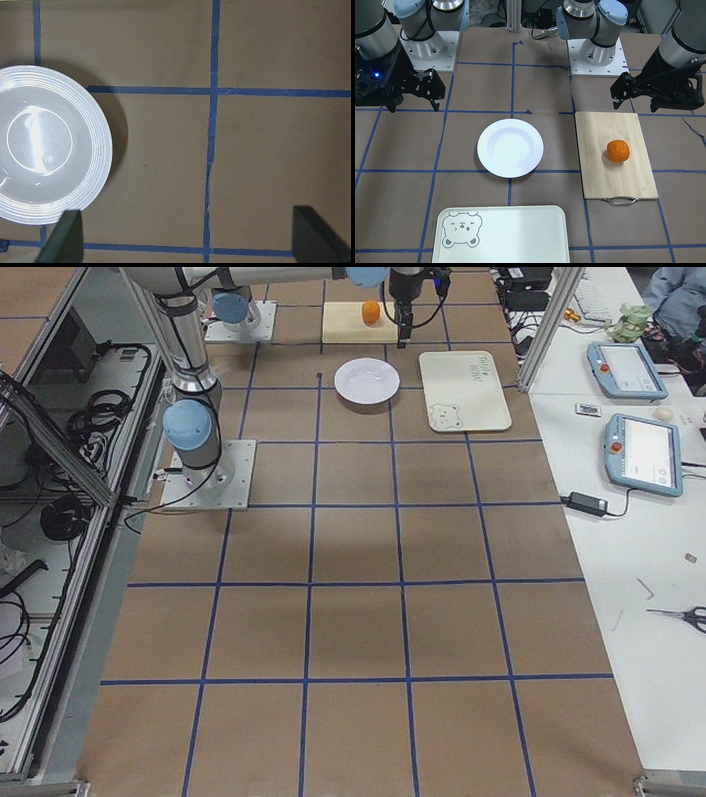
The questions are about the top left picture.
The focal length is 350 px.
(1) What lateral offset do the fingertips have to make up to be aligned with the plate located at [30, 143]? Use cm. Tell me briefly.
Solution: 19.9cm to the left, more or less.
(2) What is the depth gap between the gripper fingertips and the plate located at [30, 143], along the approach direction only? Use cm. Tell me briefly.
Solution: Close to 33.0cm.
